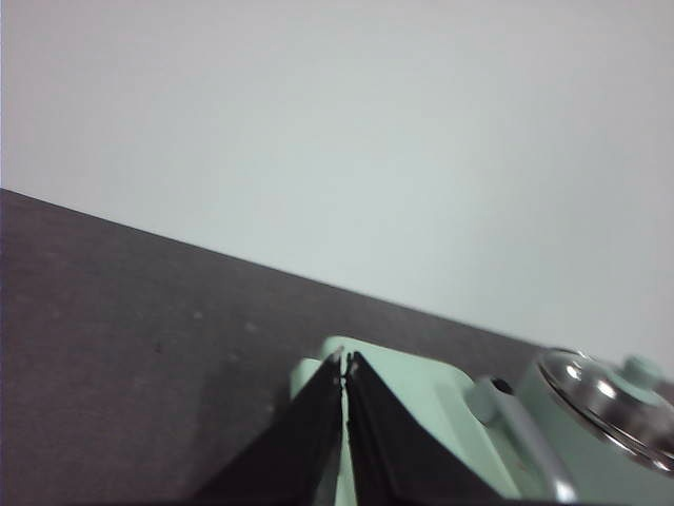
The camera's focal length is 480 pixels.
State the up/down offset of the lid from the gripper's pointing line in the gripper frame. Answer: down: 200 mm
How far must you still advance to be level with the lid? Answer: 252 mm
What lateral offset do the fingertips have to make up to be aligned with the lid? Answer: right: 237 mm
